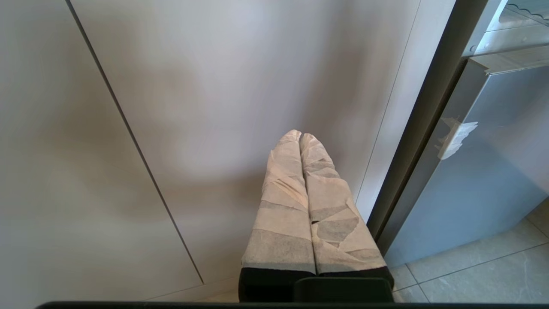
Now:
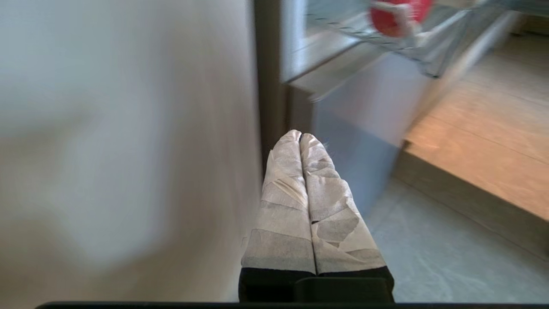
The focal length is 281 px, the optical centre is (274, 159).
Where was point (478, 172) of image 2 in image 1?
hidden
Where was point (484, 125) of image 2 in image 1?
hidden
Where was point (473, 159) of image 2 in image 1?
hidden
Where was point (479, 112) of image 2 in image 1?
hidden
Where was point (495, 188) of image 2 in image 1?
hidden
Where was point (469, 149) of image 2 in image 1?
hidden
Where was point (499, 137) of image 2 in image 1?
hidden
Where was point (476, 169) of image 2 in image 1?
hidden
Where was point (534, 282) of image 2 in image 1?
out of view
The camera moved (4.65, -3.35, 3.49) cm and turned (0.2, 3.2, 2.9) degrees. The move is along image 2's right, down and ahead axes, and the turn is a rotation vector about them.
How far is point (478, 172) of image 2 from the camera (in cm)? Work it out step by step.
Match in image 1: hidden, so can't triangulate
Estimated depth ≈ 132.0 cm
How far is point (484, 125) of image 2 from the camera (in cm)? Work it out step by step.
Match in image 1: hidden, so can't triangulate
Estimated depth ≈ 155.5 cm
